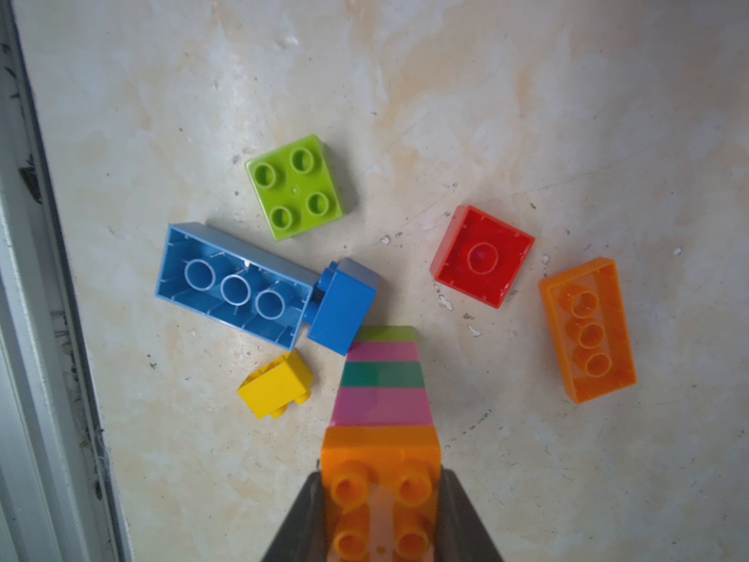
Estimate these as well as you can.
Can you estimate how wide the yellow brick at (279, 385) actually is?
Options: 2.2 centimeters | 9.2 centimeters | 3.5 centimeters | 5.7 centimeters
2.2 centimeters
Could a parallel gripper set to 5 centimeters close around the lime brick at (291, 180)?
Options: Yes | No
Yes
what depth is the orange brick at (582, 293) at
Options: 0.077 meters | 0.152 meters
0.152 meters
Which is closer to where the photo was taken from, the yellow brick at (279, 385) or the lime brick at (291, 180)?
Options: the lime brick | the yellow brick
the lime brick
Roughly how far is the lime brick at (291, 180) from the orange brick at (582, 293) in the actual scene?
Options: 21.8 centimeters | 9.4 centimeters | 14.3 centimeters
14.3 centimeters
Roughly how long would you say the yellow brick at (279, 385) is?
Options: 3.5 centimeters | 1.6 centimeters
3.5 centimeters
